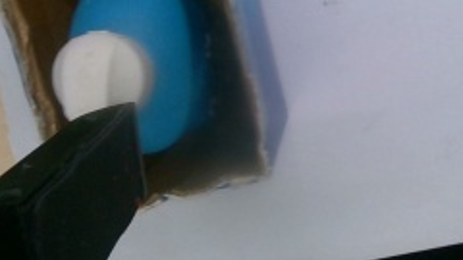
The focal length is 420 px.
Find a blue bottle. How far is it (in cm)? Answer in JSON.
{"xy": [141, 60], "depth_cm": 15.4}
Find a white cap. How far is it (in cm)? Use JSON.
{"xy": [101, 76], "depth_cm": 14.0}
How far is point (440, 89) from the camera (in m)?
0.344
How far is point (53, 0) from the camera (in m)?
0.210
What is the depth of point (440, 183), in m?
0.354
